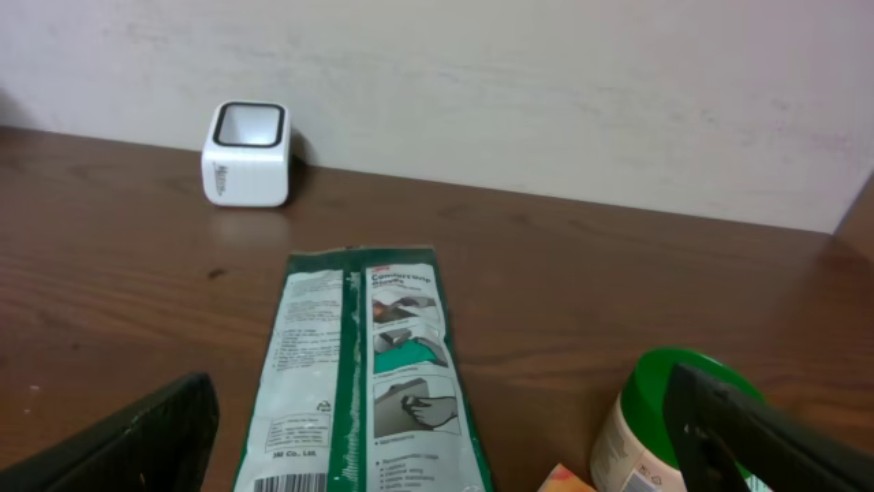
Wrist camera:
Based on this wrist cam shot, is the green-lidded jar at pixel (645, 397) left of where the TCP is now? no
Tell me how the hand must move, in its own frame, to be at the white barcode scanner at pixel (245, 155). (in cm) left 20.4 centimetres, down 3.9 centimetres, forward 39.7 centimetres
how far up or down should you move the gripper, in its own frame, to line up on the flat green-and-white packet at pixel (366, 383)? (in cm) down 12.4 centimetres
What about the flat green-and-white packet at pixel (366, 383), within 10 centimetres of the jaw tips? no
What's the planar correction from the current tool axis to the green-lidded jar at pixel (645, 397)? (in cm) right 10.4 centimetres, down 8.8 centimetres
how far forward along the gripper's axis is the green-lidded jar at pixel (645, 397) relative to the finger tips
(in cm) approximately 9.5 centimetres
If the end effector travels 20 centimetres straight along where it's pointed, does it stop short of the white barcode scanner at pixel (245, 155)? yes
